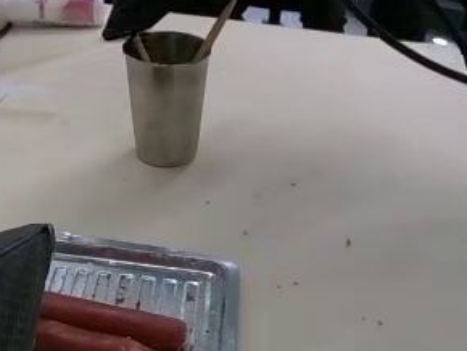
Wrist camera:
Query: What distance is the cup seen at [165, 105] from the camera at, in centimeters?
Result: ~42.5 centimeters
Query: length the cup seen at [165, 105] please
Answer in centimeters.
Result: ~9.3 centimeters
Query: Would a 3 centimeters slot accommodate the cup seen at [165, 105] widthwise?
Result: no
